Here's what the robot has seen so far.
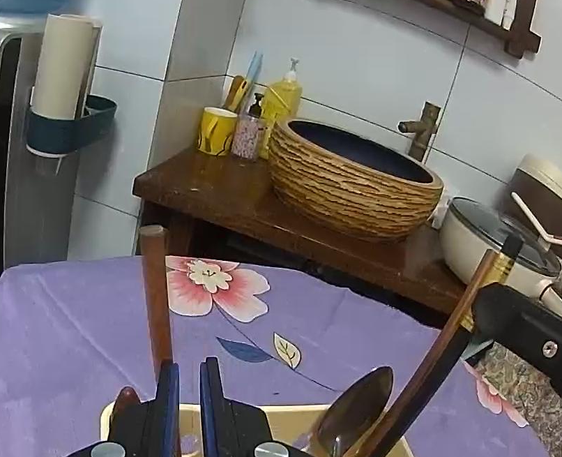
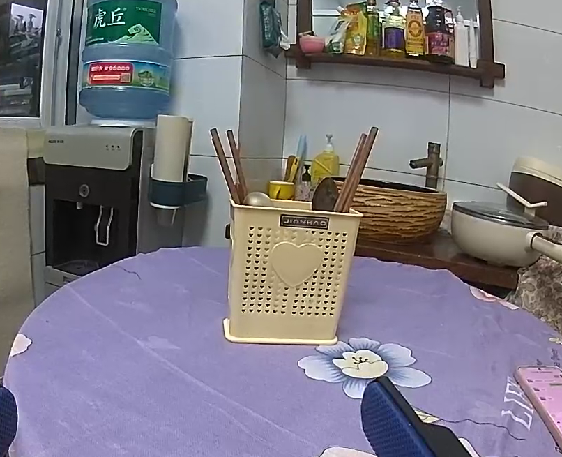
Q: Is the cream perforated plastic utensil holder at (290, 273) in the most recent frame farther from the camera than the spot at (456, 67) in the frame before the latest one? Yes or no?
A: no
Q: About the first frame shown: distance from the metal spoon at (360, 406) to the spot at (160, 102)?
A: 28.7 inches
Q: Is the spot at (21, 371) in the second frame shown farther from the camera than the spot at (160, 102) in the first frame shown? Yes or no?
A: no
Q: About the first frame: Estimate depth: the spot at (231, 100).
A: 42.7 inches
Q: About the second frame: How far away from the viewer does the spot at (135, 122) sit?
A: 41.9 inches
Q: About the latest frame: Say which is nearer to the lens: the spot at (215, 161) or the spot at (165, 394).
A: the spot at (165, 394)
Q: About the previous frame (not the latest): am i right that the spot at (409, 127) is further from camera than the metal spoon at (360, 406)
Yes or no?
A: yes
